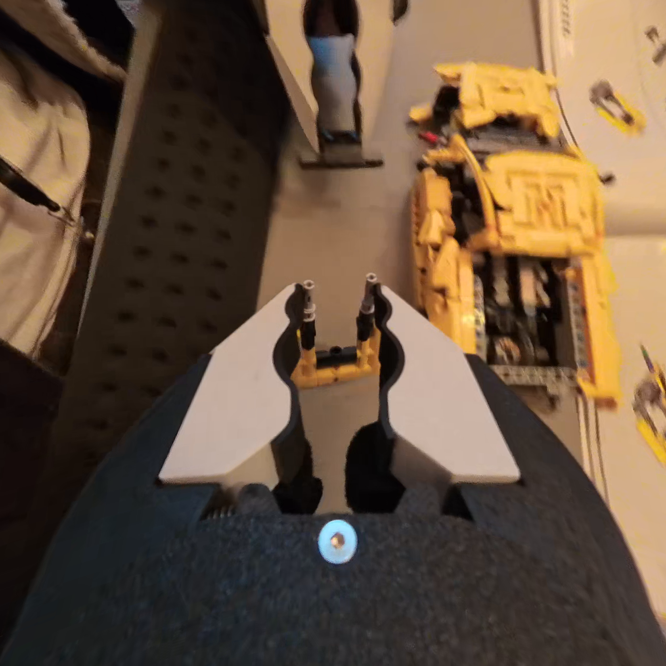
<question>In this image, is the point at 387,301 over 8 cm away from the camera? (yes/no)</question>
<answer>Yes.</answer>
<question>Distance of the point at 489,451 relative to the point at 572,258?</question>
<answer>Roughly 19 cm.</answer>
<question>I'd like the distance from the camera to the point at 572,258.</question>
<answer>Roughly 20 cm.</answer>
